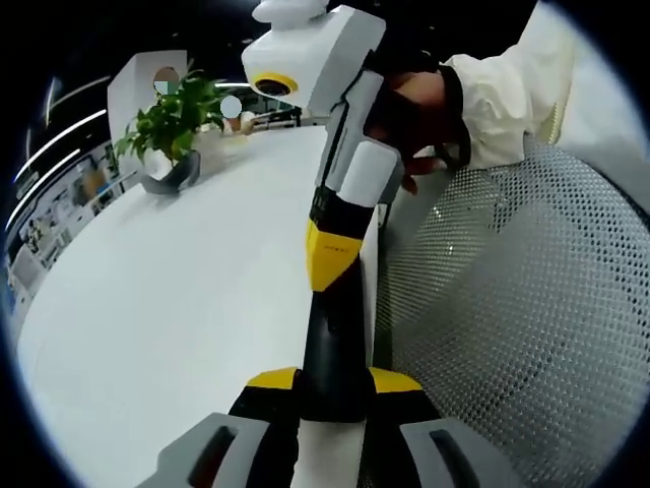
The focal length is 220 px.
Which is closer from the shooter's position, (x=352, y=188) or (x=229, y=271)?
(x=352, y=188)

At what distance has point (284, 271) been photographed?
195 millimetres

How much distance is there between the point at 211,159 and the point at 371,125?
576 mm

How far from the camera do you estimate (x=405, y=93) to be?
8.5cm

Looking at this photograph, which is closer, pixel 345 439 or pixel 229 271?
pixel 345 439

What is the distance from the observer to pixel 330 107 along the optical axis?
112mm

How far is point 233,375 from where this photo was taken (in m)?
0.119

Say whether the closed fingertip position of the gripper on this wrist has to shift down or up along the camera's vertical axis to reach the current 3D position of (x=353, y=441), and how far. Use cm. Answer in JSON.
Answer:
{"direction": "down", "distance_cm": 5.1}

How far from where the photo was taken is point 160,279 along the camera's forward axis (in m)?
0.187

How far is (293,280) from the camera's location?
0.187 meters

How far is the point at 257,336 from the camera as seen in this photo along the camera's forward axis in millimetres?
144

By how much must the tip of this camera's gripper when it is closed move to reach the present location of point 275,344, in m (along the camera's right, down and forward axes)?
(-0.040, 0.008, 0.016)

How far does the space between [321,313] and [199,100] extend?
60.3 centimetres

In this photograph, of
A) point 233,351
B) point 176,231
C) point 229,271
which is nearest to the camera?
point 233,351

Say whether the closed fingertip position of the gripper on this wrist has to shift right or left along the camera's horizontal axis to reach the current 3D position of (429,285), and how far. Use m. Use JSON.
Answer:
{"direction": "right", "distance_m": 0.074}

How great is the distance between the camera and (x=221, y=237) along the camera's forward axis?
24.3cm

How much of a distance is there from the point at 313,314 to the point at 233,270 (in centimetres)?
10.8

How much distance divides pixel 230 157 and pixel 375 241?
0.634 meters

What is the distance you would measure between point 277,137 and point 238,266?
0.881 m

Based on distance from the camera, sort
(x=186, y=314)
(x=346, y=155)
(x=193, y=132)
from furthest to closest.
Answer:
(x=193, y=132) > (x=186, y=314) > (x=346, y=155)

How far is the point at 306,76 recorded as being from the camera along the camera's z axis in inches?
3.17

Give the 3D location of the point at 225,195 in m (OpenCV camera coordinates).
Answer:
(-0.202, -0.120, 0.346)

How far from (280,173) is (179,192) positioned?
267 millimetres

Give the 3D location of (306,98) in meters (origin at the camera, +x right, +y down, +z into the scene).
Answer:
(-0.018, -0.099, 0.102)

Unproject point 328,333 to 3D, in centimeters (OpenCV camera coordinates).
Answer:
(-0.4, 4.3, 12.2)

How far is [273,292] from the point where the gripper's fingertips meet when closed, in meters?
0.076

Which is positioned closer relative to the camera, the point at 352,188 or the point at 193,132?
the point at 352,188
